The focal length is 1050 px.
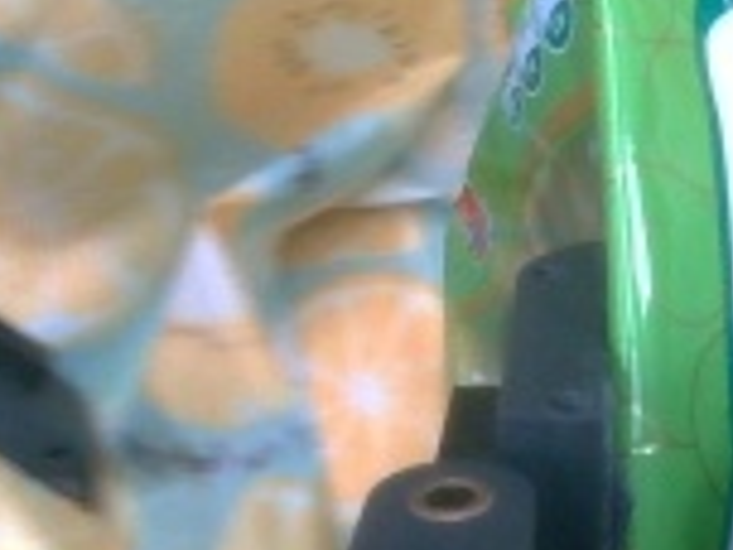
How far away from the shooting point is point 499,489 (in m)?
0.069

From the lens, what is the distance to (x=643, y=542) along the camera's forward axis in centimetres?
7.6

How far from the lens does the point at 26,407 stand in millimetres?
180

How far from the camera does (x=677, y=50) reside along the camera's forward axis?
0.284 feet

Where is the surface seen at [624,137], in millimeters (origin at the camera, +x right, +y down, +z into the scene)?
(21, -11, 85)

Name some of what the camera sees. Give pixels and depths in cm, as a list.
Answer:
- green snack packet [648,41]: 8.6 cm

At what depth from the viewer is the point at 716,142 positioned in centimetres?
8.5

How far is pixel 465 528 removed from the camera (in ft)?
0.215

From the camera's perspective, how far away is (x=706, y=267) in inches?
3.20

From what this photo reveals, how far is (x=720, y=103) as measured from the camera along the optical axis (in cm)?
8.6

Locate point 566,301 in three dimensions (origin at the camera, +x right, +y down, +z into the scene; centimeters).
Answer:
(1.7, 0.2, 8.9)
